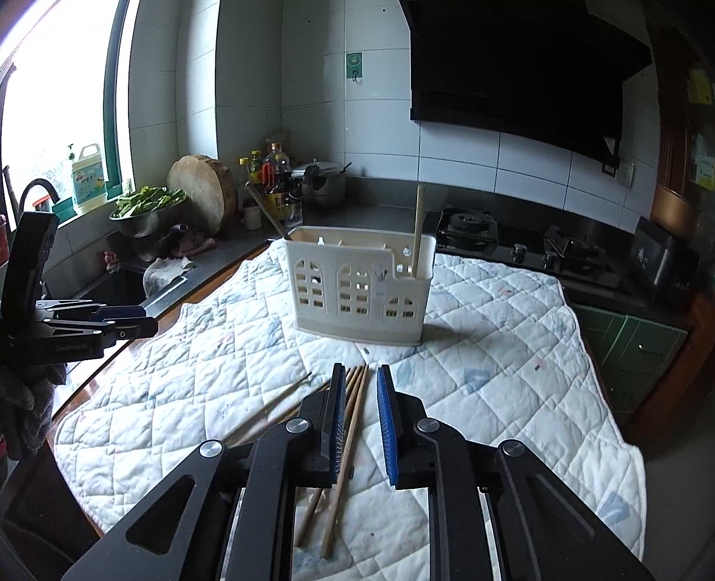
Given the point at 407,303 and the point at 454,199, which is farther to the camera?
the point at 454,199

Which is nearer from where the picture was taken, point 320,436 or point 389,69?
point 320,436

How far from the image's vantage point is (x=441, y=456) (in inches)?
2.41

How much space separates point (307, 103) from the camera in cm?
105.6

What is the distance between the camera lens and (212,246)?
784 mm

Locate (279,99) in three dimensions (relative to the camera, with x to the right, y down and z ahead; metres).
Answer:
(-0.364, -0.908, 1.067)

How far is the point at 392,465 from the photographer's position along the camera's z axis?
0.219ft

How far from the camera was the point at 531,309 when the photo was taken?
0.46m

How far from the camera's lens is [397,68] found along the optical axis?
86.9cm

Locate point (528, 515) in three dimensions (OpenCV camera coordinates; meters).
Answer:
(0.037, 0.048, 0.037)

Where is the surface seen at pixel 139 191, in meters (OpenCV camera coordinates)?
(-0.708, -0.331, 0.667)

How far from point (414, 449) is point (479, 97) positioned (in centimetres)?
112.1

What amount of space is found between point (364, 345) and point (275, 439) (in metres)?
0.32

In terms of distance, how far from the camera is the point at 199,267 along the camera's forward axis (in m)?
0.67

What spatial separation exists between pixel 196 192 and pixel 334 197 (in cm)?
52.2

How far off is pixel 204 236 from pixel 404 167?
823 millimetres

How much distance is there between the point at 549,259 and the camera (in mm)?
690

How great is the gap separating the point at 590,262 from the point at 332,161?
111.6cm

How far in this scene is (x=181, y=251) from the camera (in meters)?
0.72

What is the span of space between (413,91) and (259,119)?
640 mm

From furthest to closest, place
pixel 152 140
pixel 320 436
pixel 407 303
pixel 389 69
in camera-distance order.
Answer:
pixel 389 69 → pixel 152 140 → pixel 407 303 → pixel 320 436

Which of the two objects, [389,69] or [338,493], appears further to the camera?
[389,69]

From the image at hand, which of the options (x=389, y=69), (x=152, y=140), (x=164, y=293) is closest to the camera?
(x=164, y=293)
